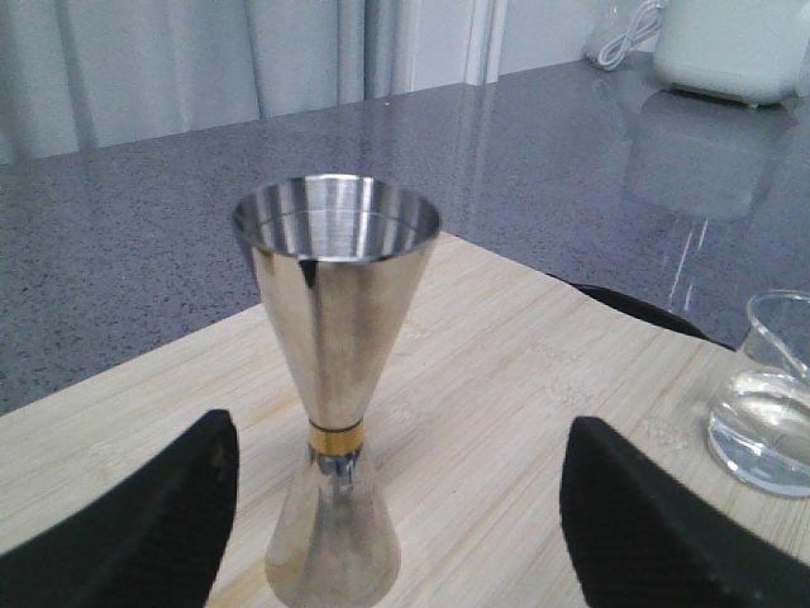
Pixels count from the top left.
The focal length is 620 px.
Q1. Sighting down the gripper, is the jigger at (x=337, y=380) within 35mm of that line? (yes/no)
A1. yes

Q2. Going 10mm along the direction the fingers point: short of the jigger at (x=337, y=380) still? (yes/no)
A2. yes

